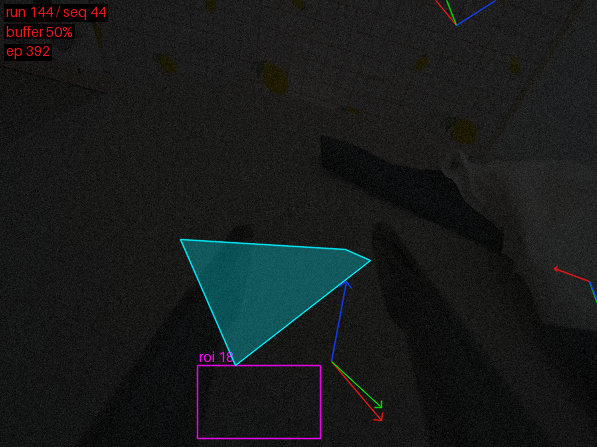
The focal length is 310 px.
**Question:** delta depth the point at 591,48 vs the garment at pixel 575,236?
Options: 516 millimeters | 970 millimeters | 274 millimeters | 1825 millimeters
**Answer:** 516 millimeters

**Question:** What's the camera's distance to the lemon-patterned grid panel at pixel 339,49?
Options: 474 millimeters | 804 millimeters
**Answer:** 804 millimeters

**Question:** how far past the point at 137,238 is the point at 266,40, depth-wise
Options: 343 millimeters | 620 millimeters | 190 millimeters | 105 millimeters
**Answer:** 620 millimeters

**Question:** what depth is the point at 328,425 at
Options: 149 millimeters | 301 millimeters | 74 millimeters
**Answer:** 149 millimeters

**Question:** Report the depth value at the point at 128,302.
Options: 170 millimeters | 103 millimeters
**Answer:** 170 millimeters

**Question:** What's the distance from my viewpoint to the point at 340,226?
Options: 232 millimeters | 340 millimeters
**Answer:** 232 millimeters

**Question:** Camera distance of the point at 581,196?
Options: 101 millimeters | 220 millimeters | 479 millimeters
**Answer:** 220 millimeters

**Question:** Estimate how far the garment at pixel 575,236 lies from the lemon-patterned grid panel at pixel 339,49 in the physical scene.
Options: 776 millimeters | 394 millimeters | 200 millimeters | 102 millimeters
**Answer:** 776 millimeters

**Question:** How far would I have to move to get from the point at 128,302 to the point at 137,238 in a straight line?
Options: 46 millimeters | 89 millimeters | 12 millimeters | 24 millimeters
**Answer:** 46 millimeters

